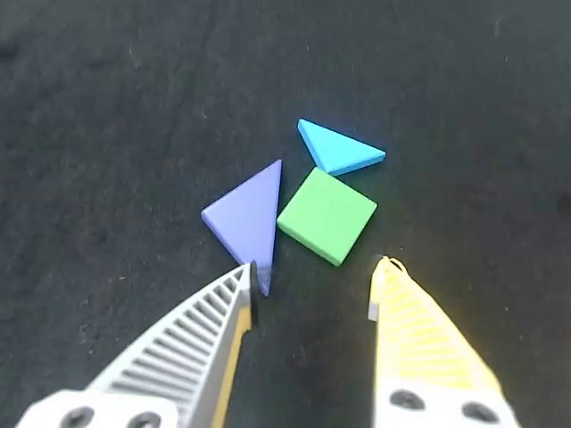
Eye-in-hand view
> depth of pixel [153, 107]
approx. 8.4 inches
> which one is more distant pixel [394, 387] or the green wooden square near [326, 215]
the green wooden square near [326, 215]
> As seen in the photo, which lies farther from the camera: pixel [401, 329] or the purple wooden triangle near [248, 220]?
the purple wooden triangle near [248, 220]
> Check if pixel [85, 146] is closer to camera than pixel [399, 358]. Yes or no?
no
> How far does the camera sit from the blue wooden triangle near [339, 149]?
approx. 7.9 inches
